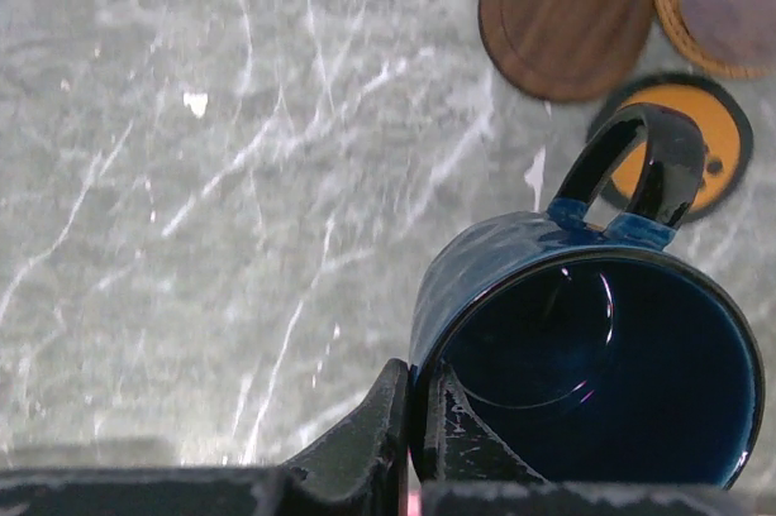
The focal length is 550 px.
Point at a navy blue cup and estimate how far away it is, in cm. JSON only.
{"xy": [593, 340], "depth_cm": 19.0}
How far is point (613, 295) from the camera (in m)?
0.184
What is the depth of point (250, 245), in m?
0.287
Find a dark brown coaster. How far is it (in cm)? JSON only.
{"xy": [562, 44], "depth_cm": 28.0}
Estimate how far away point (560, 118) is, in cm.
29.0
